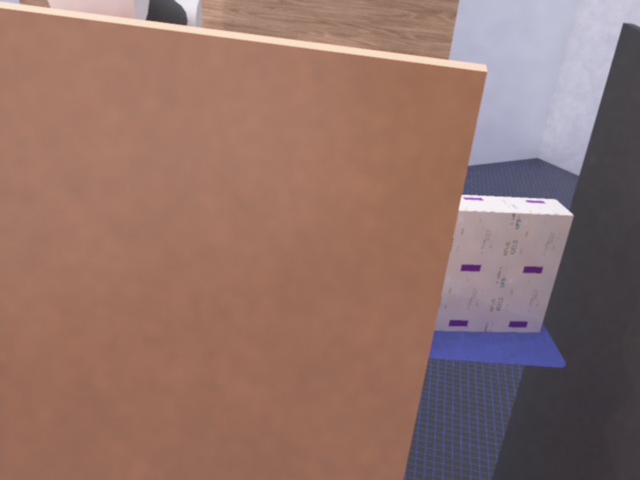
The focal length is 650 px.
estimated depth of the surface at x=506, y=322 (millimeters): 965
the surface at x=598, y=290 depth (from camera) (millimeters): 1208
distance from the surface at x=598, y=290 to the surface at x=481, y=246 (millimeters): 435
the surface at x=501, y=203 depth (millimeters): 908
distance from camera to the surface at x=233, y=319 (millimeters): 418
